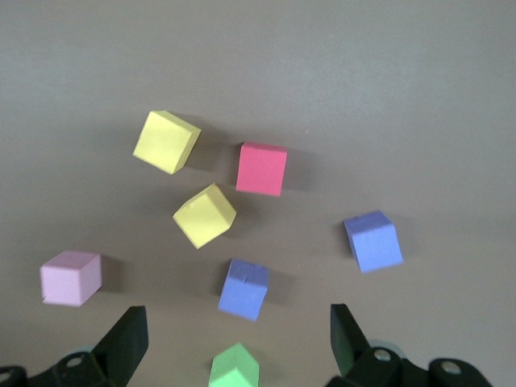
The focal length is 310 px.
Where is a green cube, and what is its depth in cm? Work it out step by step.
Pixel: (235, 367)
Opposite edges: (212, 364), (258, 364)
Apparent size = 258 - 212 = 46 px
Physical size ≈ 8.1 cm
Depth = focal length * physical size / apparent size = 310 * 8.1 / 46 = 54.6 cm
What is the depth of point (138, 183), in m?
0.486
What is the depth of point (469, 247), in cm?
48.0
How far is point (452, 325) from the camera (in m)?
0.518
